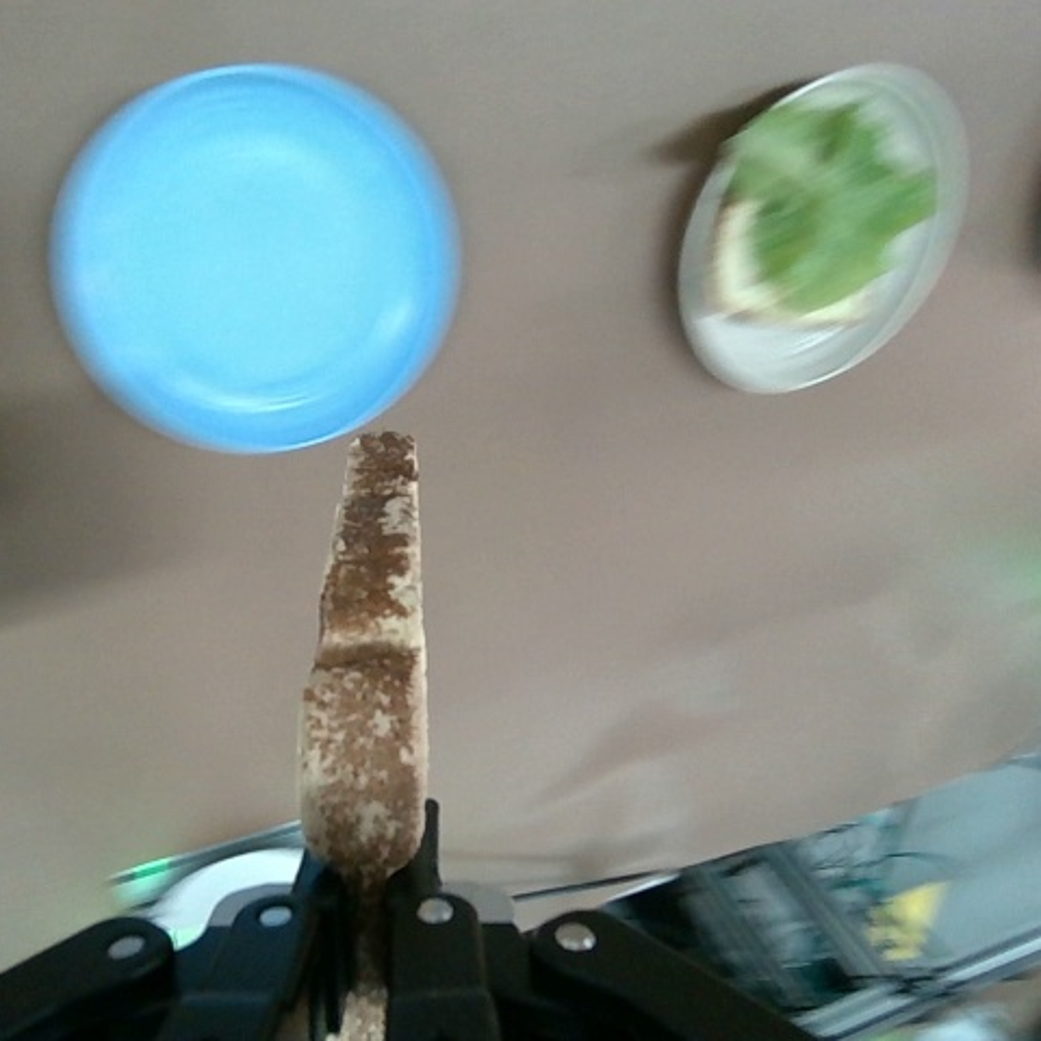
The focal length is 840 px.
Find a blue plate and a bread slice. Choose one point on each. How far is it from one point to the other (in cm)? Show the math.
Blue plate: pixel (259, 243), depth ≈ 44.6 cm
Bread slice: pixel (740, 293), depth ≈ 54.4 cm
Difference in the image plane ≈ 29.3 cm
Depth difference = 54.4 − 44.6 = 9.8 cm
Distance = √(difference in the image plane² + depth difference²) = √(29.3² + 9.8²) = 30.9 cm
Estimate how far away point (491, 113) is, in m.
0.46
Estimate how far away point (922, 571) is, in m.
0.77
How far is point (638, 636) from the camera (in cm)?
69.7
